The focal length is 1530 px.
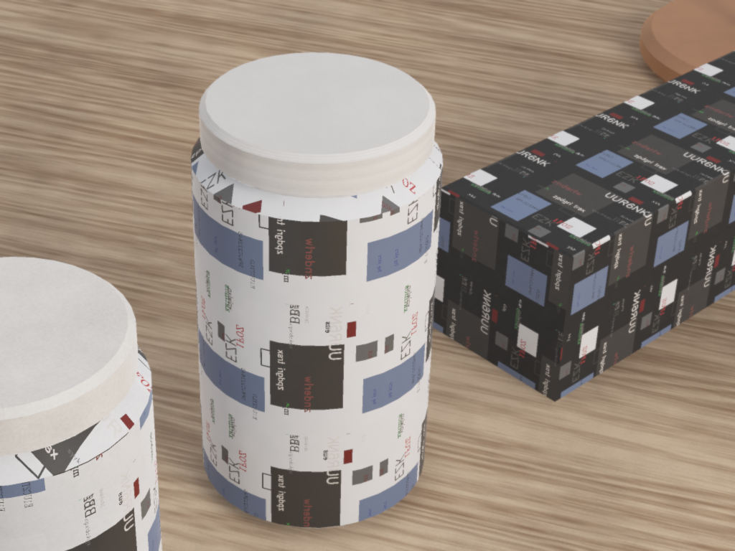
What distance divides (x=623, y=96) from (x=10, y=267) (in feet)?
1.541

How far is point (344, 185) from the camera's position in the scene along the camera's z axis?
17.86 inches

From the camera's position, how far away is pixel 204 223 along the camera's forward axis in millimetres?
480

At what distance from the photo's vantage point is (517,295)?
1.926ft

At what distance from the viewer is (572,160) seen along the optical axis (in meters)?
0.618

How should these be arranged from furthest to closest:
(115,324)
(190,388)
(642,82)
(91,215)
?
(642,82) > (91,215) > (190,388) > (115,324)

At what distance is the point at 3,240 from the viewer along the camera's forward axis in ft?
2.236

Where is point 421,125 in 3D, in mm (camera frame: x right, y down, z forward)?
(17, -46, 466)

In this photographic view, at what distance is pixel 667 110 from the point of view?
2.155ft

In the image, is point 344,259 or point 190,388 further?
point 190,388

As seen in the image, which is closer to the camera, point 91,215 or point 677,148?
point 677,148

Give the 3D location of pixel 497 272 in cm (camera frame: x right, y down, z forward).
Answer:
(5.0, -0.1, 59.1)

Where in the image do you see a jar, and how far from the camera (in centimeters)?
[315, 285], 46.8 centimeters

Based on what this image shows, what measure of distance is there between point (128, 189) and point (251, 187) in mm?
273

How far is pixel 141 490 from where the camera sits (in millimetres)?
414

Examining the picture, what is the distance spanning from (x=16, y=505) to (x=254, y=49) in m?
0.508

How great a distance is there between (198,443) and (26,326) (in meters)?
0.176

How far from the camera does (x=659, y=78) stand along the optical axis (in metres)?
0.839
